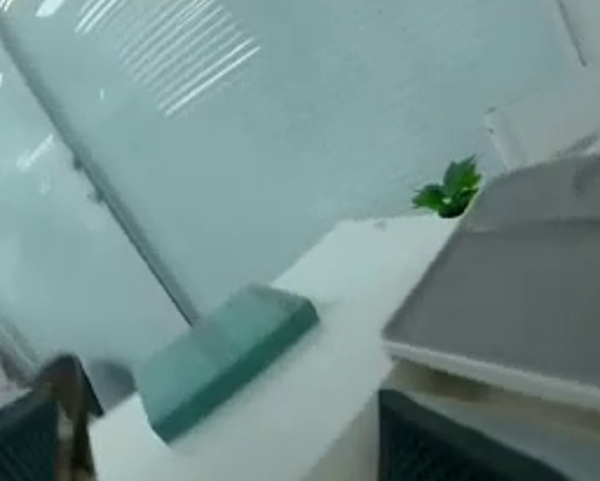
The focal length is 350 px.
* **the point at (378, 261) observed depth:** 56 cm
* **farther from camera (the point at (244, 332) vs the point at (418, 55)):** the point at (418, 55)
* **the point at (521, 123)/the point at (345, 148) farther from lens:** the point at (345, 148)
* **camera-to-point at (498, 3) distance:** 54 cm
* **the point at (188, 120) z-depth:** 73 cm
